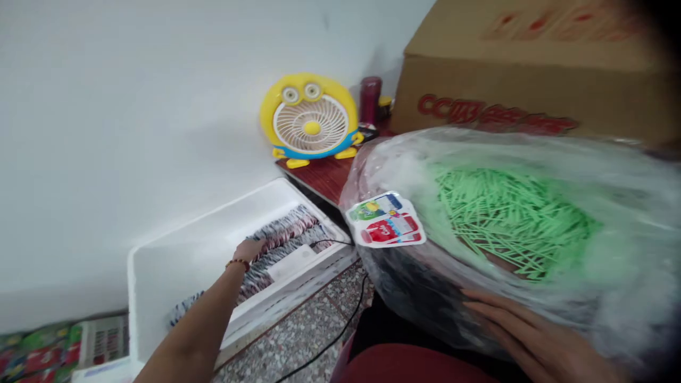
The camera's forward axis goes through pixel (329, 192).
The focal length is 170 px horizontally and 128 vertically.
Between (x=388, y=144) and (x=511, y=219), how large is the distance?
0.33 metres

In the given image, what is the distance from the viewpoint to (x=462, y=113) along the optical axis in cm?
38.9

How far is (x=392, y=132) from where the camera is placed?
618 millimetres

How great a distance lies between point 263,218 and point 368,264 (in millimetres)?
503

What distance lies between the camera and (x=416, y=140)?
1.151ft

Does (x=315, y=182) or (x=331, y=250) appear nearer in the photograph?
(x=331, y=250)

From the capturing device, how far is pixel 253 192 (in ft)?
2.20

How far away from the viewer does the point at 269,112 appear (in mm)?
383

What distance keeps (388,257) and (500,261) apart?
195 millimetres

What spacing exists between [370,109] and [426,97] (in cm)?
18.3

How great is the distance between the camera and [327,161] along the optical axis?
0.55 meters

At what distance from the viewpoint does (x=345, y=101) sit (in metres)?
0.39

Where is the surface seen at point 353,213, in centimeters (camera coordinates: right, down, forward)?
(5.5, 6.5, 39.1)

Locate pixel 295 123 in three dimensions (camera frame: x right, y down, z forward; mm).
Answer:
(-82, -222, 402)

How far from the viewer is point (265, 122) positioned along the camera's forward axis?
408 mm

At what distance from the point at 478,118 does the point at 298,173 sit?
1.569 ft

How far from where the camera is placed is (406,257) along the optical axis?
32.3 centimetres

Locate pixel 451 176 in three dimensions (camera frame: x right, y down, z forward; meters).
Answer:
(0.278, -0.049, 0.384)

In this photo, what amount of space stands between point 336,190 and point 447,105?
0.38 meters

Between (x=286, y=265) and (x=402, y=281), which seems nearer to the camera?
(x=402, y=281)
